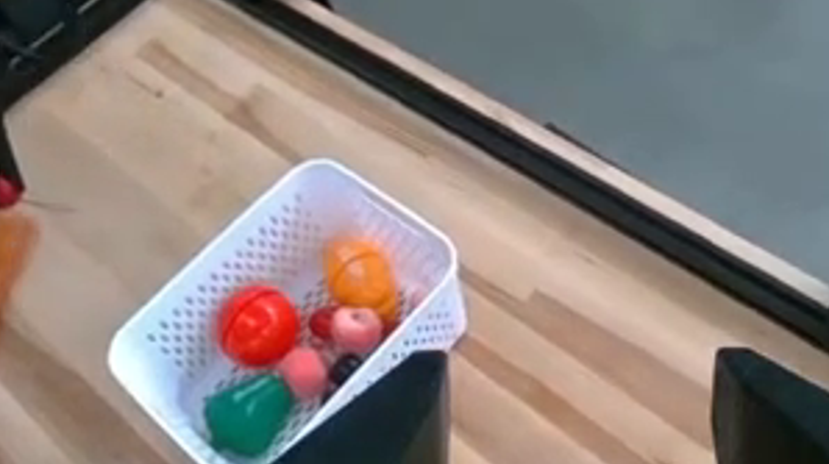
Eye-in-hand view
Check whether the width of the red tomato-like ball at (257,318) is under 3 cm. No
